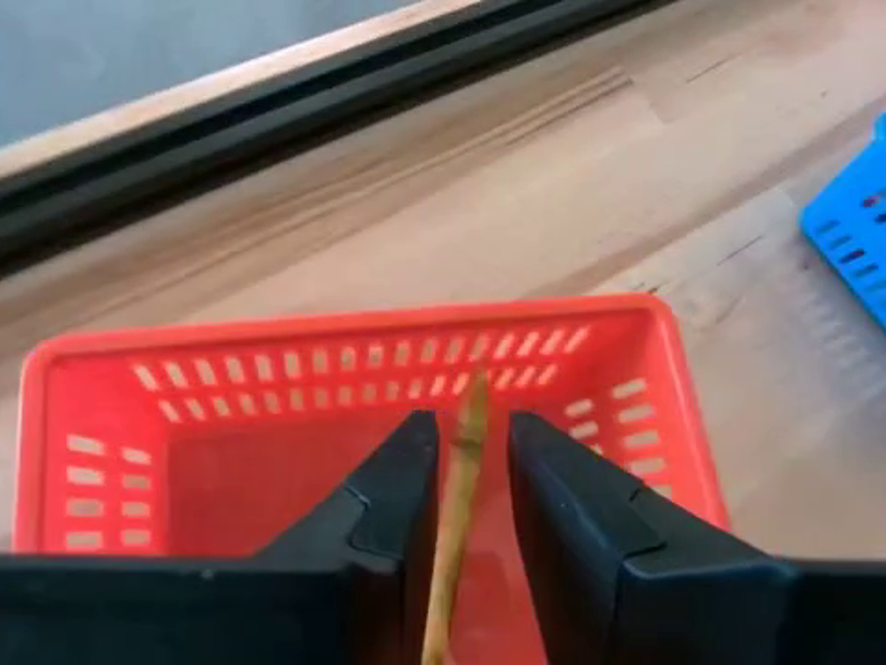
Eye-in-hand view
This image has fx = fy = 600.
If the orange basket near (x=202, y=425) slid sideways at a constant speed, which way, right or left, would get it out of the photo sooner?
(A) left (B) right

(A)

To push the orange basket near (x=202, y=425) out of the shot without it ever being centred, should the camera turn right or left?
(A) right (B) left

(A)

